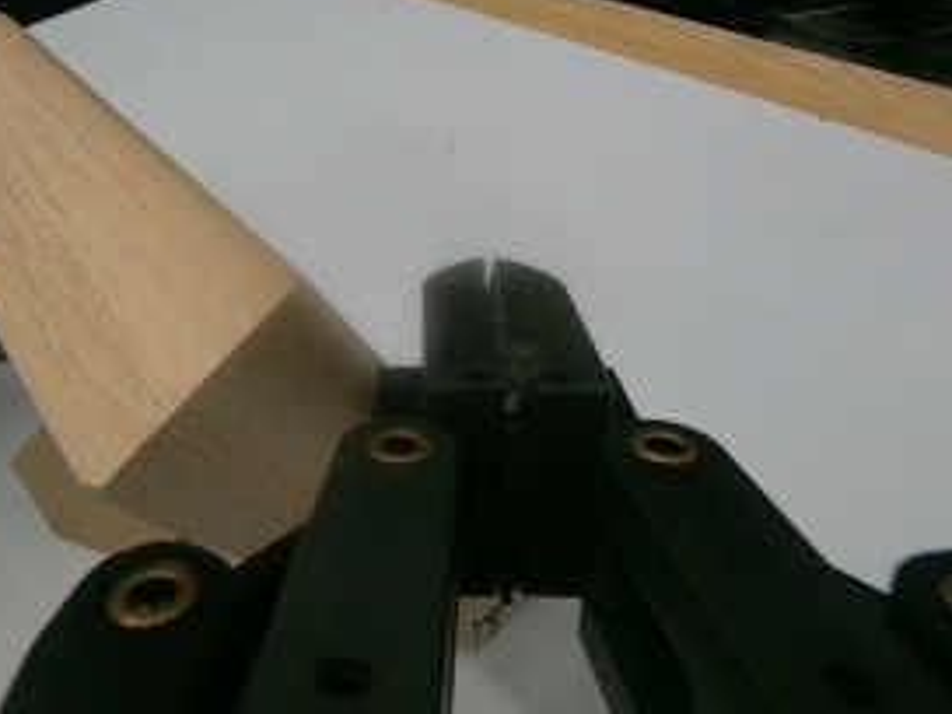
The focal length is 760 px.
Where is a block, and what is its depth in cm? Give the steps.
Location: (71, 264)
Endpoints: (15, 367), (198, 184)
Size in the image = sqrt((198 - 15)^2 + (367 - 184)^2) = 259 px
True size ≈ 2.9 cm
Distance = focal length * true size / size in the image = 760 * 2.9 / 259 = 8.5 cm
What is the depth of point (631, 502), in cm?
6.6
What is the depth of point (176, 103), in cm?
36.6
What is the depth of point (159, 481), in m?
0.07
